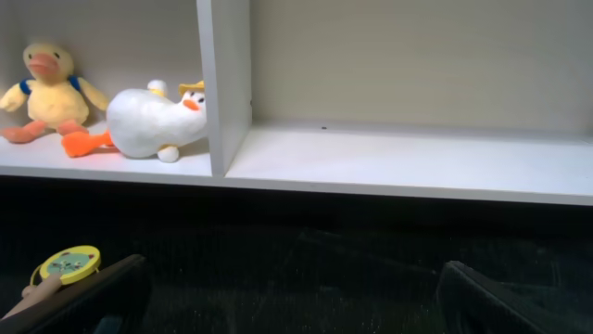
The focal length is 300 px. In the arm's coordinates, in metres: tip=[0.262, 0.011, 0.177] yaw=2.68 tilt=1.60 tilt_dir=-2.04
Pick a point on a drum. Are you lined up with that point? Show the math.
Drum: pixel (65, 265)
Going straight down, the gripper lands: below the picture
Error right in the picture ≈ -0.228 m
Error up in the picture ≈ 0.144 m
Picture right, in the arm's axes = (cos(yaw), sin(yaw)) = (cos(2.68), sin(2.68)) = (-0.895, 0.445)
Picture up, in the arm's axes = (-sin(yaw), cos(yaw)) = (-0.445, -0.895)
Move = error right · picture right + error up · picture up = -0.228 · (-0.895, 0.445) + 0.144 · (-0.445, -0.895) = (0.140, -0.230) m
Target = tip + move = (0.262, 0.011) + (0.140, -0.230) = (0.402, -0.219) m
Length of the move = √(0.140² + (-0.230)²) = 0.269 m
Lined up (within 0.02 m)? 0.269 ≥ 0.02, so no
